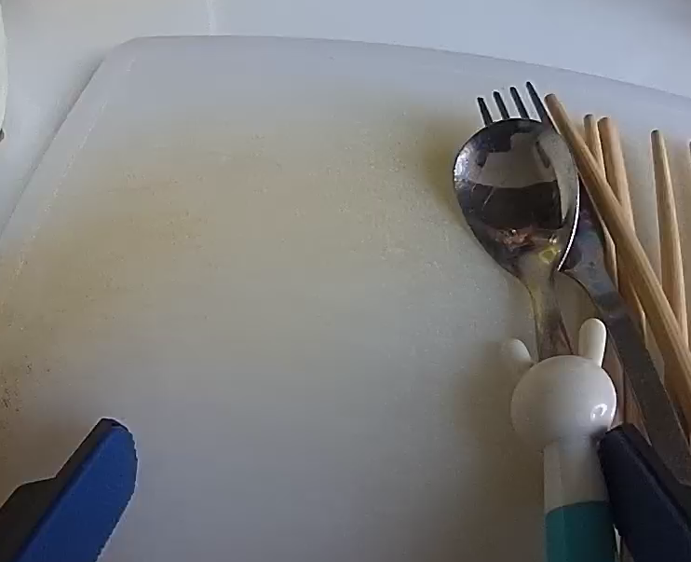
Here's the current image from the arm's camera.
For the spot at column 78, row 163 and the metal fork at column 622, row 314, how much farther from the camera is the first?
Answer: roughly 0.039 meters
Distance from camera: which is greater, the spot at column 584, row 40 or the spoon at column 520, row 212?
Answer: the spot at column 584, row 40
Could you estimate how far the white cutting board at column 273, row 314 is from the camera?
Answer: roughly 0.138 meters
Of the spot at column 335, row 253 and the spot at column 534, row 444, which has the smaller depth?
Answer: the spot at column 534, row 444
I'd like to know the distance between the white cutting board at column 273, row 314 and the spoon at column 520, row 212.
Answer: roughly 0.067 meters
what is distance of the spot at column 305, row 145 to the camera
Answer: roughly 0.169 meters
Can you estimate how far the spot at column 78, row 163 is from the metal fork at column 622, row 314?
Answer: roughly 0.164 meters
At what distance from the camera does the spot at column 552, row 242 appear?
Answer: roughly 0.136 meters
